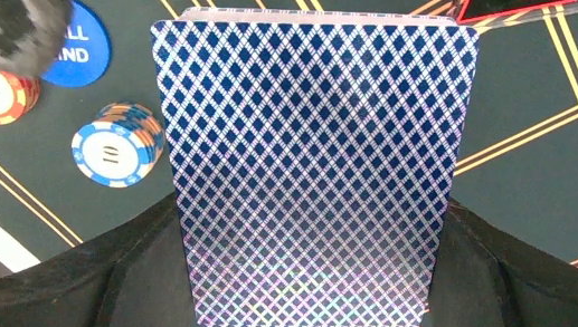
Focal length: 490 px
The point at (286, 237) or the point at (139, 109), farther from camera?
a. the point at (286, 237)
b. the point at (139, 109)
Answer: b
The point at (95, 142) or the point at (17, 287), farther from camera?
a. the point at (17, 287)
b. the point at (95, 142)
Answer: b
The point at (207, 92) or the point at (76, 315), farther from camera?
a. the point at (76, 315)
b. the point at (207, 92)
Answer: b
